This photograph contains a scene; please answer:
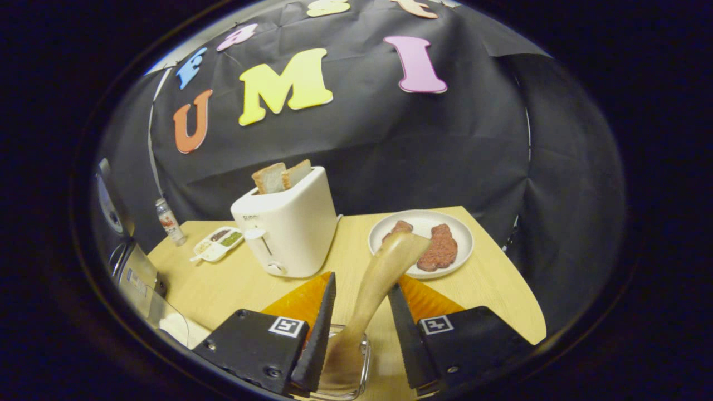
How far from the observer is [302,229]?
245 millimetres

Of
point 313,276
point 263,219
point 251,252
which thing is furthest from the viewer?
point 251,252

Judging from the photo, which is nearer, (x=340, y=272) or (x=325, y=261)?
(x=340, y=272)

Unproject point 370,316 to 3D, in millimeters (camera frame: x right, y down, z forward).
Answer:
(9, 81, 91)

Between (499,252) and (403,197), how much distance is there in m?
0.384

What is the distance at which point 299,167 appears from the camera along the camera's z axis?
308 millimetres

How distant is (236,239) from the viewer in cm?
39.3

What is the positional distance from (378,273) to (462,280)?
0.687 ft

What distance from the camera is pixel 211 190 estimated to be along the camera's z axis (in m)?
0.560

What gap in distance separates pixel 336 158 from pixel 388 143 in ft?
0.546

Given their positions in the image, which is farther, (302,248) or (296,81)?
(296,81)

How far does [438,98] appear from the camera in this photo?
417mm

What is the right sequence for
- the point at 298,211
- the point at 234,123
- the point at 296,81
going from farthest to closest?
1. the point at 234,123
2. the point at 296,81
3. the point at 298,211

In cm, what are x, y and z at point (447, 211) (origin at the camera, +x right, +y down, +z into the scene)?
(24.5, 2.2, 43.4)

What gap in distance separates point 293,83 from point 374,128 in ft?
1.057

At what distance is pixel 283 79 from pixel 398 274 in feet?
2.163

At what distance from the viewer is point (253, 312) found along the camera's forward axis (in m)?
0.064

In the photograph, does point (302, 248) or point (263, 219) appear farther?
point (302, 248)

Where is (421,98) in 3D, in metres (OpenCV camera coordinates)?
(0.199, -0.362, 0.420)

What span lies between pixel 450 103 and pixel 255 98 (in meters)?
0.647

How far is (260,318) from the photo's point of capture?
61 millimetres

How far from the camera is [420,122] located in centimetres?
46.3

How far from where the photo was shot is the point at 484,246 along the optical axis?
0.266 metres
